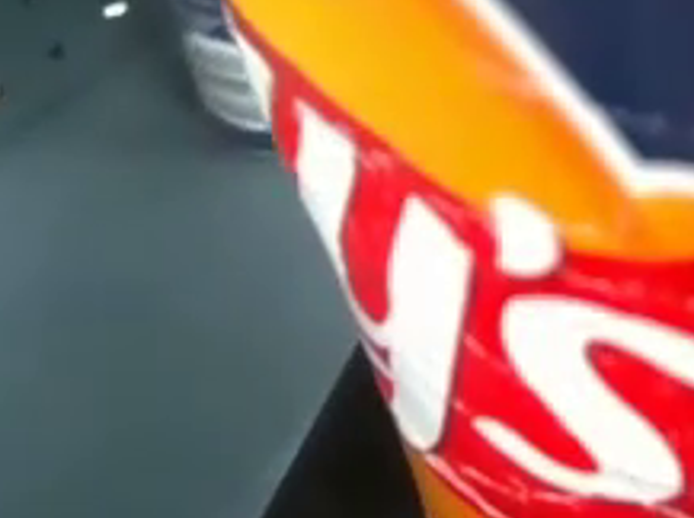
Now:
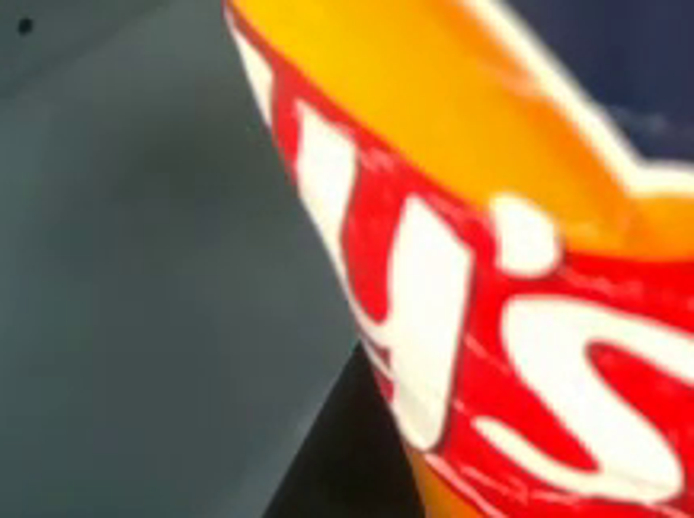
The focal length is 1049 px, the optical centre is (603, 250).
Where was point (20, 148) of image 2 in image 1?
out of view
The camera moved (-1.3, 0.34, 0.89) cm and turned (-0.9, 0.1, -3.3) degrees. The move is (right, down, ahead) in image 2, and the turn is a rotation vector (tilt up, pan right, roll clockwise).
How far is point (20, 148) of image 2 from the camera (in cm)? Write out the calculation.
Same point in image 1: out of view, so can't triangulate
Depth by eye ≈ 31.7 cm
